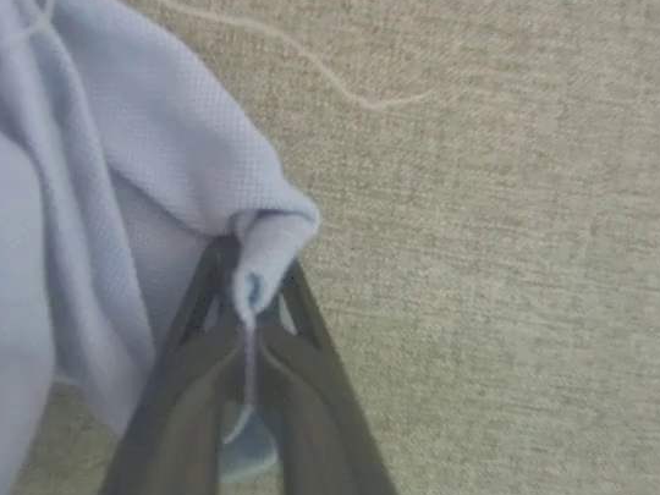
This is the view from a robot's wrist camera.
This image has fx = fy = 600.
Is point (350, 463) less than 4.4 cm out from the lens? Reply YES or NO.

NO.

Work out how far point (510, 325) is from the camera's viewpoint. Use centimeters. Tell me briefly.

Estimated at 12.1 cm.

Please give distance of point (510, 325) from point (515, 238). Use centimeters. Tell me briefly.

Straight line: 1.6 cm.

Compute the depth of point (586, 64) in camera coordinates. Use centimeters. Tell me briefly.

About 11.4 cm.

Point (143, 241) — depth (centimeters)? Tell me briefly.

Depth: 10.2 cm.

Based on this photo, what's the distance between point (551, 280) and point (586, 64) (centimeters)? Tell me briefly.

Looks like 4.0 cm.

